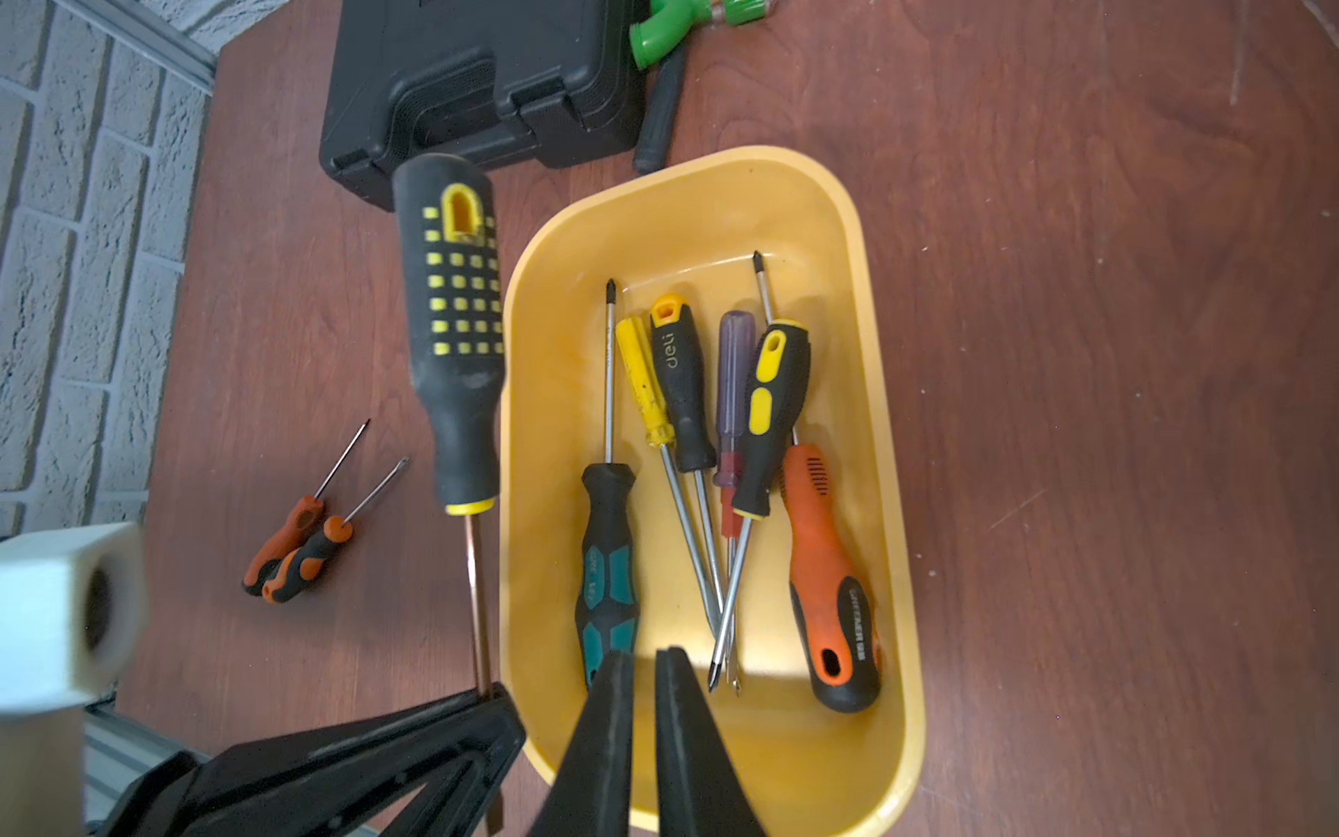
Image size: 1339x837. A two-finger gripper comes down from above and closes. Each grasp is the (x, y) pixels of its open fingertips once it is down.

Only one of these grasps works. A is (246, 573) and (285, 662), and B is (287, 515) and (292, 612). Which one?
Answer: B

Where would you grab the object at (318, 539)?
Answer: [[280, 515], [310, 612]]

